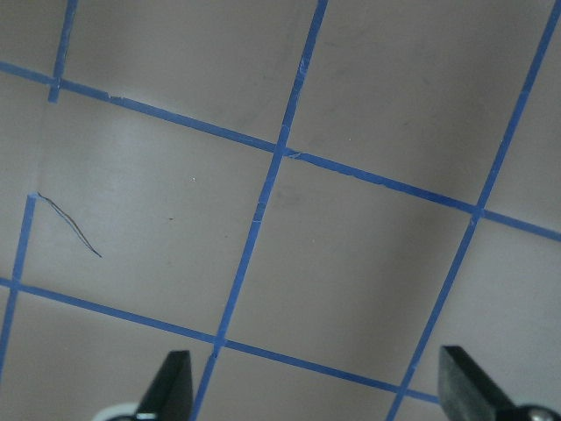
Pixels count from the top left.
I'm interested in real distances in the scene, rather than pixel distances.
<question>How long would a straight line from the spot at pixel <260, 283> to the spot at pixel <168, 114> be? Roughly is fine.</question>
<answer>about 22 cm</answer>
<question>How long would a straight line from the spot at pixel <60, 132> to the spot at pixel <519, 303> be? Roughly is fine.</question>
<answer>about 56 cm</answer>
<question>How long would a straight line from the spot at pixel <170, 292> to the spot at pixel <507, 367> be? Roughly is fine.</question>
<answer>about 43 cm</answer>
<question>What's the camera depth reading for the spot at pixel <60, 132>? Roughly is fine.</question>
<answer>about 44 cm</answer>
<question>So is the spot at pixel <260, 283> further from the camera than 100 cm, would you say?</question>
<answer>no</answer>
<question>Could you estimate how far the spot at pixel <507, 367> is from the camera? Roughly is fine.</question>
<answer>about 51 cm</answer>
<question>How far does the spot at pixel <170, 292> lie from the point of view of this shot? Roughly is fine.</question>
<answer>about 48 cm</answer>
